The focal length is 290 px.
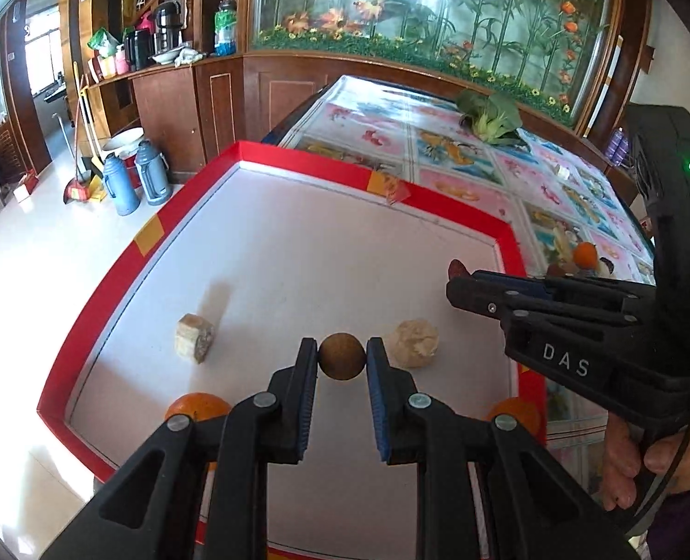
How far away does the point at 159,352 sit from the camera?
0.422 ft

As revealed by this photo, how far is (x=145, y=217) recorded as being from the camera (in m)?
1.216

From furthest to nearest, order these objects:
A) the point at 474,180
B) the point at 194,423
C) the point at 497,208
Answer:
1. the point at 474,180
2. the point at 497,208
3. the point at 194,423

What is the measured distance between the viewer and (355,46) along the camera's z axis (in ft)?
3.135

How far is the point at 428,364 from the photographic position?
154 mm

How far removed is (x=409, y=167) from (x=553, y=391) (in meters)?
0.274

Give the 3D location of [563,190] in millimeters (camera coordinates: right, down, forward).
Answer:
(392, -158, 378)

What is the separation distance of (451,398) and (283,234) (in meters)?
0.154

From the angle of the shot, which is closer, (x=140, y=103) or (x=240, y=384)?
(x=240, y=384)

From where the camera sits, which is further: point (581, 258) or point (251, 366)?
point (581, 258)

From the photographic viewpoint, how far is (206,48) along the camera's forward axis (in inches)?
34.80

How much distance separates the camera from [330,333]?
157mm

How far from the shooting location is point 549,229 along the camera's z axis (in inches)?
11.18

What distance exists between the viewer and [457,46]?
2.974 ft

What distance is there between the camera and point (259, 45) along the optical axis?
95.1 centimetres

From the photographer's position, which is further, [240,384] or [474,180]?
[474,180]

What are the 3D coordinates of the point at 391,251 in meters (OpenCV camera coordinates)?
(0.034, -0.021, 0.206)

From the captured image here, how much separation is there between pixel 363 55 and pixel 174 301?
52.28 inches

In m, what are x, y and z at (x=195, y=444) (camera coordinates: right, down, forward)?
(-0.040, 0.045, 0.060)

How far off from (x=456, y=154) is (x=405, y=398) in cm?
38.0

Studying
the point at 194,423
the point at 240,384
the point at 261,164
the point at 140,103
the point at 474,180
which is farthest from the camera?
the point at 140,103

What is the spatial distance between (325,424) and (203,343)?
0.073 m

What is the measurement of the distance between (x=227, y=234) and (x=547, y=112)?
1.636 m
